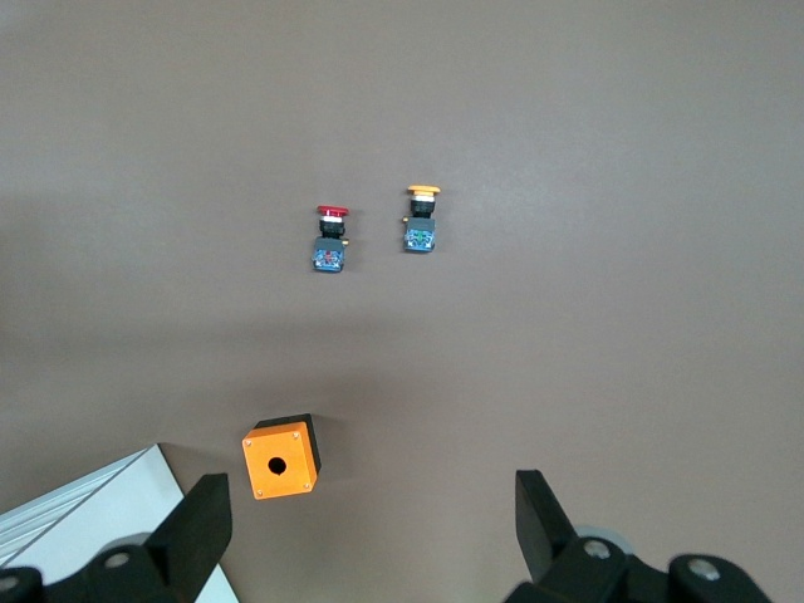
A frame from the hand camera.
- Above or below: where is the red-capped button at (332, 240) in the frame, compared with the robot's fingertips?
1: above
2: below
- 1
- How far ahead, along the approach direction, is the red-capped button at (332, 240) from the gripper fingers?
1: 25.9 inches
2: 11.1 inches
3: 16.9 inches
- 3
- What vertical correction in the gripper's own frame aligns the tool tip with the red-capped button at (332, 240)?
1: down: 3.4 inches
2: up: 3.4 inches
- 2
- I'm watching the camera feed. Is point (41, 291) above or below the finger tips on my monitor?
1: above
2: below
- 1
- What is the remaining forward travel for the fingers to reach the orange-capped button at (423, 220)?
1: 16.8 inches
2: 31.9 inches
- 1
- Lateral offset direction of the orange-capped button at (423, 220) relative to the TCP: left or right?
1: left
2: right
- 2
